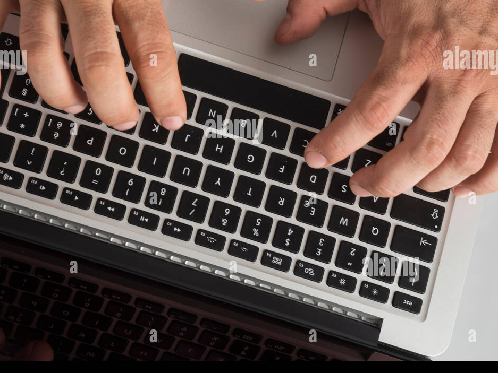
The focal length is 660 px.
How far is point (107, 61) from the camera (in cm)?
33.6
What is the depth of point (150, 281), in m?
0.38
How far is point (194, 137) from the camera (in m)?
0.37
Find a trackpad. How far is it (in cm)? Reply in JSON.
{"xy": [256, 17], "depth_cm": 38.6}
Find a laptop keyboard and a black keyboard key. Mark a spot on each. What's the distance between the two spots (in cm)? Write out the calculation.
Laptop keyboard: at (220, 182), depth ≈ 37.4 cm
Black keyboard key: at (253, 91), depth ≈ 37.8 cm
Offset in the image plane ≈ 5.5 cm
Depth offset = 37.8 - 37.4 = 0.4 cm
Total distance = sqrt(offset in the image plane^2 + depth offset^2) = sqrt(5.5^2 + 0.4^2) = 5.5 cm
